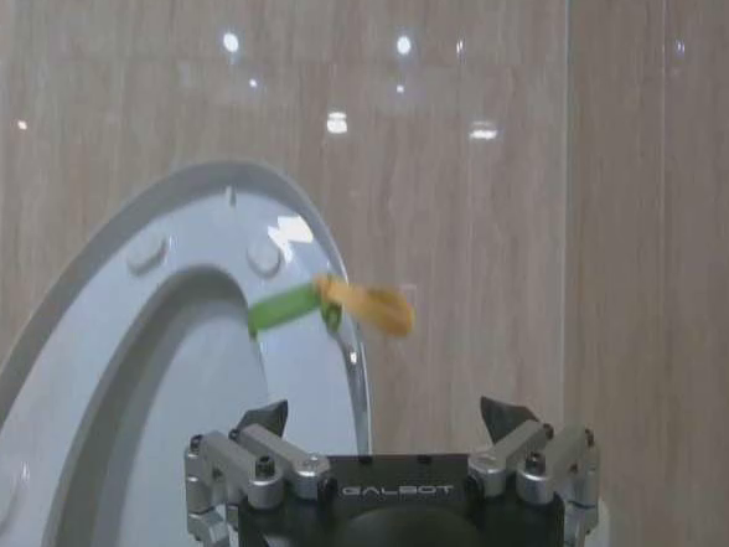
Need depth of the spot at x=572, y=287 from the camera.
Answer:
61.6 cm
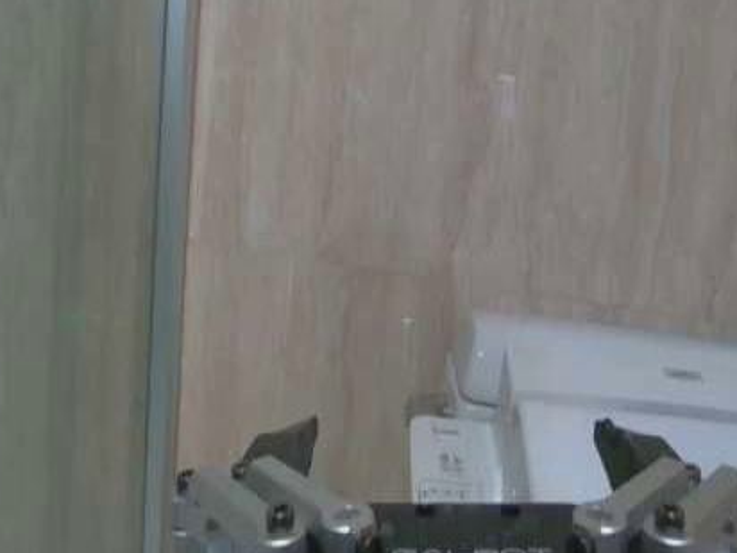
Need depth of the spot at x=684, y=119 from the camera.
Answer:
75.3 cm
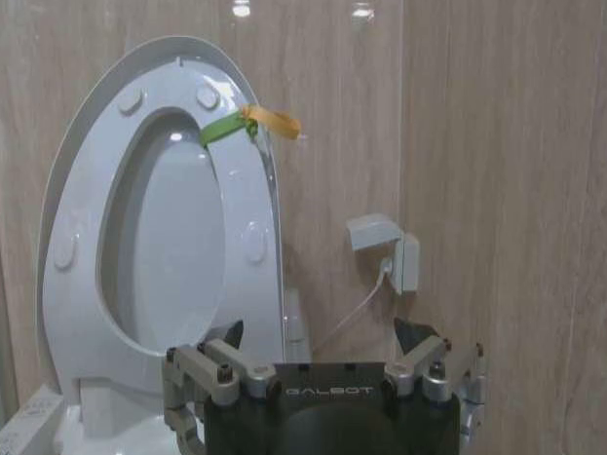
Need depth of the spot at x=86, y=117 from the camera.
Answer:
53.5 cm
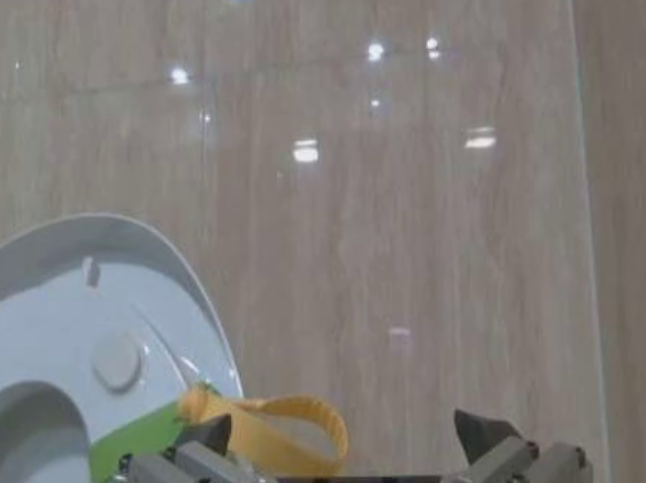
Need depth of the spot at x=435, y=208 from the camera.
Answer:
53.7 cm
